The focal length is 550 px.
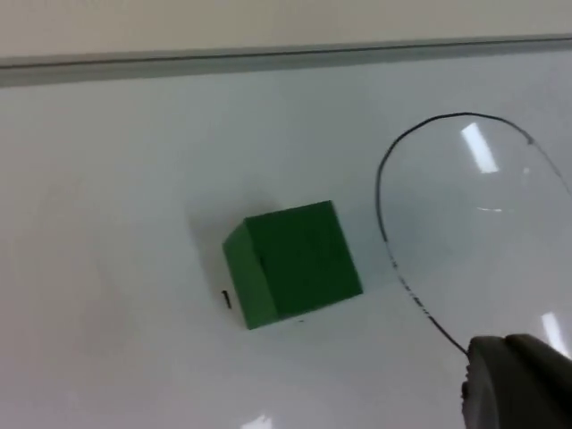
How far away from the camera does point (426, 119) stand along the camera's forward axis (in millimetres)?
396

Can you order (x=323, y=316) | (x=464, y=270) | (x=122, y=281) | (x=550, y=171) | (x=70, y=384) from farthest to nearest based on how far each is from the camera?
(x=550, y=171) → (x=464, y=270) → (x=323, y=316) → (x=122, y=281) → (x=70, y=384)

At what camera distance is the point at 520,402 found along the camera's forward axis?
0.292ft

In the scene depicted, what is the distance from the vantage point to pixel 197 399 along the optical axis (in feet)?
0.913

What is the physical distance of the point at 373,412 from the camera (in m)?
0.310

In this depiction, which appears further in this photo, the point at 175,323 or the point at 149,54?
the point at 149,54

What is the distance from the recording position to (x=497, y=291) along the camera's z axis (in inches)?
14.51

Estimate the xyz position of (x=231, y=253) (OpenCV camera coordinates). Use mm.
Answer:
(-31, 16, 294)

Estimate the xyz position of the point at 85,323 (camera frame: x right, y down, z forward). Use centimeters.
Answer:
(-10.0, 4.9, 27.1)

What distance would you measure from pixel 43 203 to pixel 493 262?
0.283 m

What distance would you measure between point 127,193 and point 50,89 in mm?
71

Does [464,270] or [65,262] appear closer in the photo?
[65,262]

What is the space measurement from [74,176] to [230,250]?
0.298 ft

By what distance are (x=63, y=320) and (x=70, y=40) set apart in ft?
0.530

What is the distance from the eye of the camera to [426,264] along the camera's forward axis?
1.164 ft

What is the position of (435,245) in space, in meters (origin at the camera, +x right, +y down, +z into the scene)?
(0.096, 0.014, 0.362)

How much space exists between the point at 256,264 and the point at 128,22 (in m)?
0.181

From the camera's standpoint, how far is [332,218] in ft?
0.917

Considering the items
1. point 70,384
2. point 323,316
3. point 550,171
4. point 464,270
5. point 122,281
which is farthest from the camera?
point 550,171

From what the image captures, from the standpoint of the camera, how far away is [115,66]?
1.054 feet

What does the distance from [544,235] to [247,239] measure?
9.70 inches

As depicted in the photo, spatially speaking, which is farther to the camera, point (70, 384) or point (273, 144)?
point (273, 144)

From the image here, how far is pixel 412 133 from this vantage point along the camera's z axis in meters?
0.387
